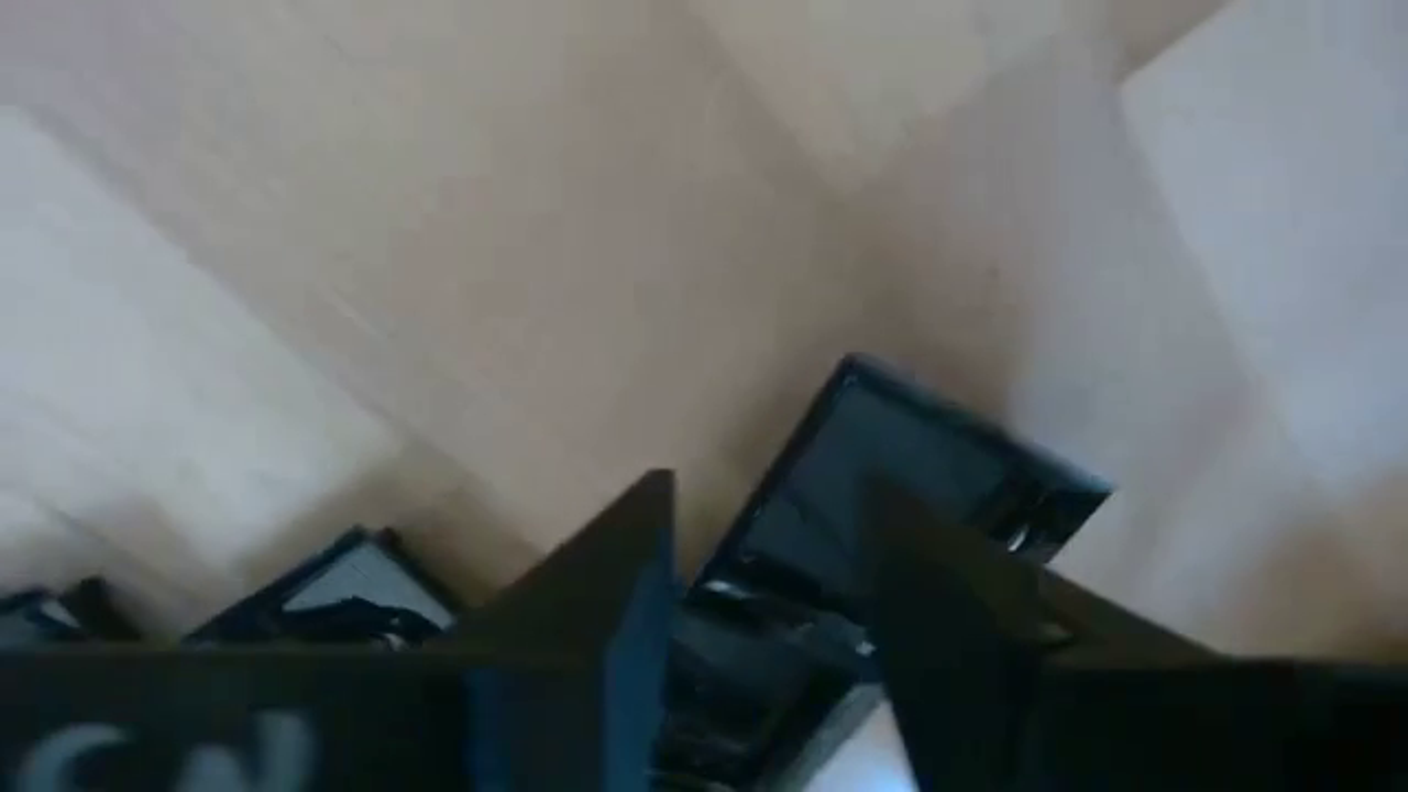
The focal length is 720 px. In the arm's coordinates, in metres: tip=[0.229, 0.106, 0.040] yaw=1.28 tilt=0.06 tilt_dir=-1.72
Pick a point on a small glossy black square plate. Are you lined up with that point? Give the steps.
Small glossy black square plate: pixel (894, 518)
Spot straight below the gripper: (766, 482)
Offset right in the image ≈ 0.015 m
Offset up in the image ≈ 0.011 m (measured in the arm's xy plane; from this camera angle, the point appears below the landing spot)
Image right, in the arm's axes = (cos(yaw), sin(yaw)) = (cos(1.28), sin(1.28)) = (0.287, 0.958)
Image up, in the arm's axes = (-sin(yaw), cos(yaw)) = (-0.958, 0.287)
Move = offset right · image right + offset up · image up = 0.015 · (0.287, 0.958) + 0.011 · (-0.958, 0.287) = (-0.006, 0.018) m
New position = tip + move = (0.229, 0.106) + (-0.006, 0.018) = (0.223, 0.124) m
Length of the move = √((-0.006)² + 0.018²) = 0.019 m
Lined up (within 0.02 m)? 0.019 < 0.02, so yes
